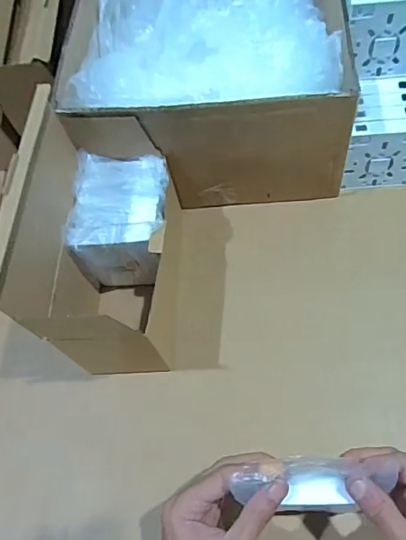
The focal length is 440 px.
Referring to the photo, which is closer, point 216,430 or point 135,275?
point 216,430

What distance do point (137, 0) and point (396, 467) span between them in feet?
2.032

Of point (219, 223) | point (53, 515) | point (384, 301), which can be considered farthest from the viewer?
point (219, 223)

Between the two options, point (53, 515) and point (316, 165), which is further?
point (316, 165)

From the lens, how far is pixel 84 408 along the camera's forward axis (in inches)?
18.44

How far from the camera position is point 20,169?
388mm

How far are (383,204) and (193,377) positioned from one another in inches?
12.57

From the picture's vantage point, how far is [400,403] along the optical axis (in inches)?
16.35

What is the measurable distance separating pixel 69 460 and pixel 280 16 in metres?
0.566

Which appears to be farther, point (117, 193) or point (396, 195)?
point (396, 195)

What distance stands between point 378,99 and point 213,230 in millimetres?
250

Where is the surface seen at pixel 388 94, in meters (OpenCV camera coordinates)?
(0.224, -0.206, 0.525)

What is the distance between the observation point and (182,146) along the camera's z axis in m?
0.495

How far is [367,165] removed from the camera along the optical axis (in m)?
0.534

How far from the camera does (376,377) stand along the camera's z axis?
432 millimetres

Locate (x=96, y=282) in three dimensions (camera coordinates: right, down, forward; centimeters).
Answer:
(-11.9, 1.8, 52.4)

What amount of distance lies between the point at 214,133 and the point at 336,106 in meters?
0.126

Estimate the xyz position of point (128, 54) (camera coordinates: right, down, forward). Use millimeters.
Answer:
(-89, -269, 615)

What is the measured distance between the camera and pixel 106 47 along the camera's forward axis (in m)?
0.595

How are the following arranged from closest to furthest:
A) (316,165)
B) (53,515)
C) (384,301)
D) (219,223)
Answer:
(53,515)
(384,301)
(316,165)
(219,223)

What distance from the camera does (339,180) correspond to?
1.786 ft

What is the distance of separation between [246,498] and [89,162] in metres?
0.377

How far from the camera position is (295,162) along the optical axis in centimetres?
50.7
